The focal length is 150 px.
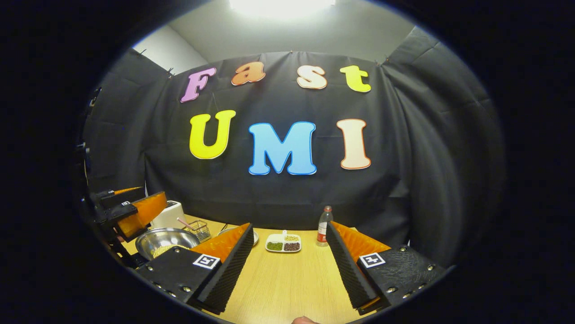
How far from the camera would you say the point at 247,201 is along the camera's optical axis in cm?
76.0

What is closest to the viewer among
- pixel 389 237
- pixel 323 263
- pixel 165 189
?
pixel 323 263

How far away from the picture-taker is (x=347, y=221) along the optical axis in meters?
0.700

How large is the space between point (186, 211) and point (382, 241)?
130.3 cm

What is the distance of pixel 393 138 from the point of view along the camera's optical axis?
64.1 centimetres

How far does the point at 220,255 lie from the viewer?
7.5cm

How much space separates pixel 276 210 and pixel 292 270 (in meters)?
0.392

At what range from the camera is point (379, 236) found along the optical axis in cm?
64.4

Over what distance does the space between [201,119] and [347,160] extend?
0.908 metres

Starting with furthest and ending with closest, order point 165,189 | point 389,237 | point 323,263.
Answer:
point 165,189
point 389,237
point 323,263

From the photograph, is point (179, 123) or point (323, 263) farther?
point (179, 123)

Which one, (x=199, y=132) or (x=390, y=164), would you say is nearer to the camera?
(x=390, y=164)

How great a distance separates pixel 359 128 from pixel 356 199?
0.432m

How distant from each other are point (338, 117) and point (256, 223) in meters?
0.813

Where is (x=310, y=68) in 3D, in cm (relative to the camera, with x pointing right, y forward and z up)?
(14.5, 73.7, 71.8)

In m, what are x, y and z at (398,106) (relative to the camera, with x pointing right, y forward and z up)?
(0.651, 0.596, 0.396)

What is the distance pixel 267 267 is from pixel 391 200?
734 mm

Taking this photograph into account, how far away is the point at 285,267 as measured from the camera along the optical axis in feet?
1.352

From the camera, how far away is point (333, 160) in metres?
0.718

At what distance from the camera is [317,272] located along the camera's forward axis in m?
0.373

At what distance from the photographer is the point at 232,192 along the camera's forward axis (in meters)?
0.765

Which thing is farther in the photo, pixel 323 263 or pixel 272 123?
pixel 272 123

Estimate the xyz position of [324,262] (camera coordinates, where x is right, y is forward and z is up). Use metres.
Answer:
(0.140, 0.428, -0.425)
